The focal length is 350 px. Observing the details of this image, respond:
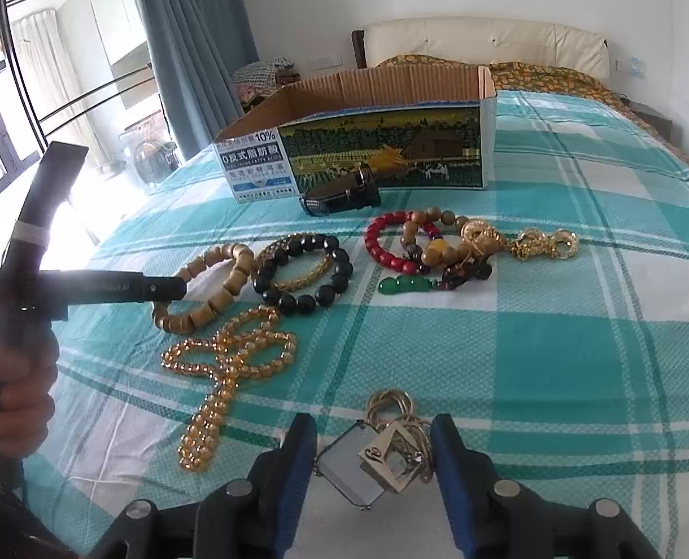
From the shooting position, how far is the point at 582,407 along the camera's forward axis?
0.13 meters

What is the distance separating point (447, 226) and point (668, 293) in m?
0.18

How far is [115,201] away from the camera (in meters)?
2.53

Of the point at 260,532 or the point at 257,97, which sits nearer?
the point at 260,532

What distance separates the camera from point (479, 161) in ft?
0.92

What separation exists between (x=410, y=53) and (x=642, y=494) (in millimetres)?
2477

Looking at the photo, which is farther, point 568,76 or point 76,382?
point 568,76

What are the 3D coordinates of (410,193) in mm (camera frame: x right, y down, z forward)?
(60, -82, 315)

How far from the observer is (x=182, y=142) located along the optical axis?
167.8 cm

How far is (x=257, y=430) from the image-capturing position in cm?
16.4

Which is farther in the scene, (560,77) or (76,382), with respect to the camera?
(560,77)

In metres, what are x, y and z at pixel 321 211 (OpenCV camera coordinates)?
(-0.021, -0.060, 0.299)

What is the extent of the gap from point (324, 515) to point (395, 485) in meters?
0.05

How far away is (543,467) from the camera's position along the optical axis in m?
0.11

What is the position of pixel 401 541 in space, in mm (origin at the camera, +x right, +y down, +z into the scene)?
(21, 103, 107)

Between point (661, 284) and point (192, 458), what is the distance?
0.32 meters

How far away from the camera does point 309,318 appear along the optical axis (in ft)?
0.71

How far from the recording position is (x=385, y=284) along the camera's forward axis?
0.721 feet

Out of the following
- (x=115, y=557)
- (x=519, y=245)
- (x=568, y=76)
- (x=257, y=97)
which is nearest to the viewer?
(x=115, y=557)

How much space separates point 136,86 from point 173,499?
229.7cm

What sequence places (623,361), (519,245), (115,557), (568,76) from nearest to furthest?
(115,557) → (623,361) → (519,245) → (568,76)

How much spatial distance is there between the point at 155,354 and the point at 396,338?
0.18 m

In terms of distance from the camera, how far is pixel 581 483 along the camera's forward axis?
4.04 inches
